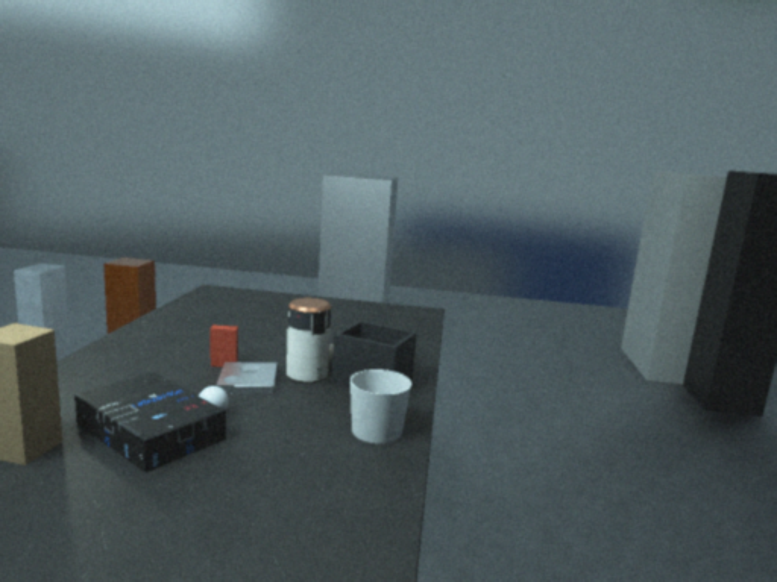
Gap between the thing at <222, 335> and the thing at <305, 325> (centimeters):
9 cm
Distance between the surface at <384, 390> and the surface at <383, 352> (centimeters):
8 cm
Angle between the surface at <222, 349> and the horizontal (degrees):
90 degrees
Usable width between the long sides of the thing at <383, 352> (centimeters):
7 cm
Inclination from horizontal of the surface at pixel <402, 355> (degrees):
90 degrees
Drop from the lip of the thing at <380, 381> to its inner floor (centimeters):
7 cm
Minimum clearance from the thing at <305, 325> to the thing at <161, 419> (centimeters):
18 cm
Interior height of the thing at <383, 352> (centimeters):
8 cm
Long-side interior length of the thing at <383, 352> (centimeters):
9 cm
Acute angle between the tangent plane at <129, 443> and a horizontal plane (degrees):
90 degrees
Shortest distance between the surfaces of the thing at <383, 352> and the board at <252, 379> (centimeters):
9 cm
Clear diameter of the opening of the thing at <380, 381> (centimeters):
8 cm
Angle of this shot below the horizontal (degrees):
14 degrees
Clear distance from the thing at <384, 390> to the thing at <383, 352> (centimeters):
6 cm
